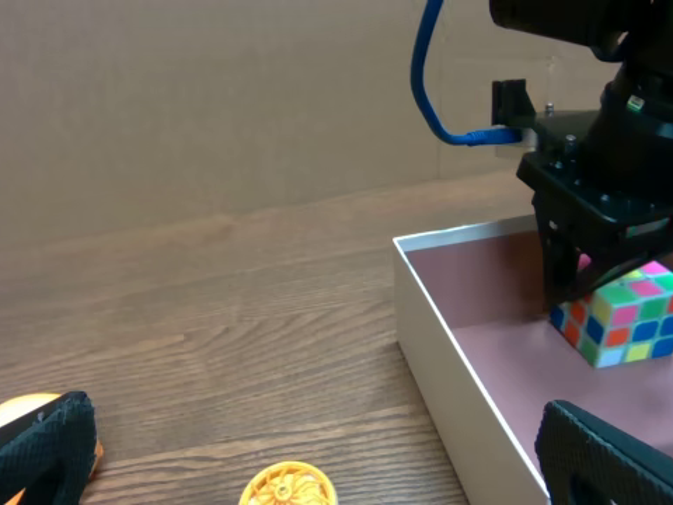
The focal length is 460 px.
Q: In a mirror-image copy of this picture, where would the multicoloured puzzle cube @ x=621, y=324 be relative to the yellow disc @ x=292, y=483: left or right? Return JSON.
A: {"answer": "left"}
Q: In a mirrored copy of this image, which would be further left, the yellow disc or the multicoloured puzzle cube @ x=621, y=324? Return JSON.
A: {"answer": "the multicoloured puzzle cube"}
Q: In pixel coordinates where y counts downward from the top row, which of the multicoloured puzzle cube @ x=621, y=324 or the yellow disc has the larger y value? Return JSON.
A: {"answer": "the yellow disc"}
